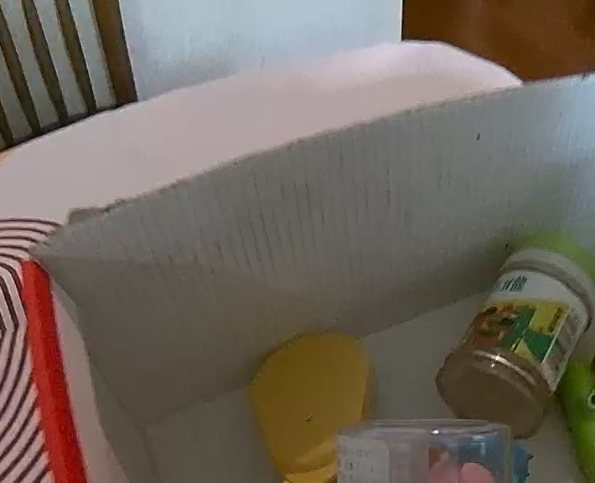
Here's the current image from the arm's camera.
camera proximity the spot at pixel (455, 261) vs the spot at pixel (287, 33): The spot at pixel (455, 261).
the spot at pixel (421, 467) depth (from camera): 0.117 m.
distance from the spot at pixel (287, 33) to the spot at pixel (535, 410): 1.078 m.
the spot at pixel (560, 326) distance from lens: 0.224 m.
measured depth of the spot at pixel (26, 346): 0.293 m.
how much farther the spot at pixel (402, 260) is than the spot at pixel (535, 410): 0.043 m.
